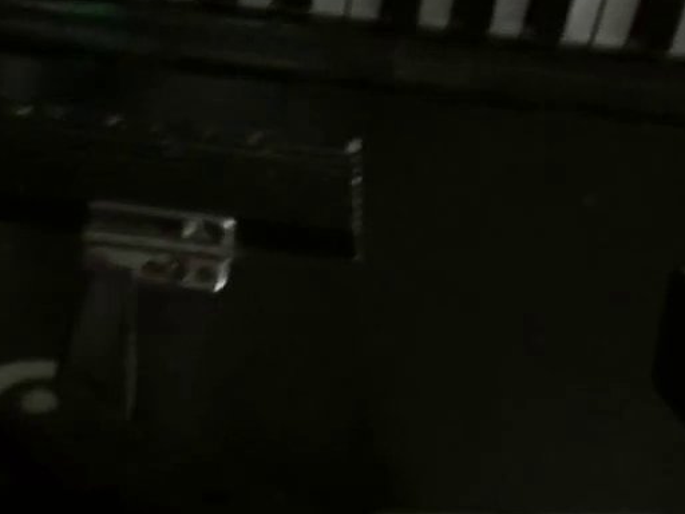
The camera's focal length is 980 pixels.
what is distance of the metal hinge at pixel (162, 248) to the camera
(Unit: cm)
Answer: I'd say 28.7cm.
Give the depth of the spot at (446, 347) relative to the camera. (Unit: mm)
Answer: It's about 292mm away.
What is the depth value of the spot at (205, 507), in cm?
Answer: 9.0cm from the camera.
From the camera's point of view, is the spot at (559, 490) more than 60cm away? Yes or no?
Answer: No
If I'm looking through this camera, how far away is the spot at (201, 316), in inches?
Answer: Around 11.3in.
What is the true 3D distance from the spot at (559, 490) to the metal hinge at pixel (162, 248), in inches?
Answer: About 5.0in, straight-line.
